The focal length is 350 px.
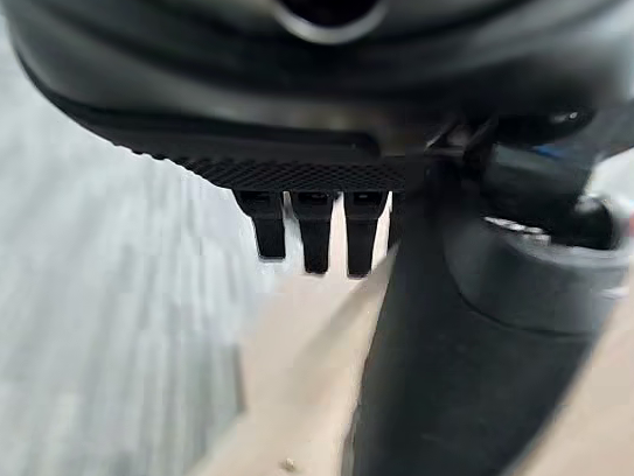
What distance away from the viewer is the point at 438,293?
59mm

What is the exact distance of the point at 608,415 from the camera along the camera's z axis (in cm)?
17.6

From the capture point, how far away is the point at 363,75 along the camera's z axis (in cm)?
4.8

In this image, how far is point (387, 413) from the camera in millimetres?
68

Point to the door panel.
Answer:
[611,399]

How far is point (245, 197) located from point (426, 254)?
7.6 cm

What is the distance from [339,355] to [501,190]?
0.319 ft

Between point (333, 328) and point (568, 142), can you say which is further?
point (333, 328)

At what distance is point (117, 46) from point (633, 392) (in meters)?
0.262

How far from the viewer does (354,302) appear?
0.130m

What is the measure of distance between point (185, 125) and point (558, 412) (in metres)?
0.080

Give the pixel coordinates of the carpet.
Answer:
[86, 306]

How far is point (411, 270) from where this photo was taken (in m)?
0.063

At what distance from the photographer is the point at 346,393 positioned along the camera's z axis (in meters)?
0.138

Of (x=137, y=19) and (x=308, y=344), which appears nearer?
(x=137, y=19)

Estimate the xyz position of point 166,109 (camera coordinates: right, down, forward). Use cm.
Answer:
(-2.2, -1.9, 5.6)

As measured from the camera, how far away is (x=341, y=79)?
0.162ft

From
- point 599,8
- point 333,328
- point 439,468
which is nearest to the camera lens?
point 599,8

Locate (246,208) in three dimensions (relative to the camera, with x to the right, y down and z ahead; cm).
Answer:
(-2.4, -1.0, 12.8)
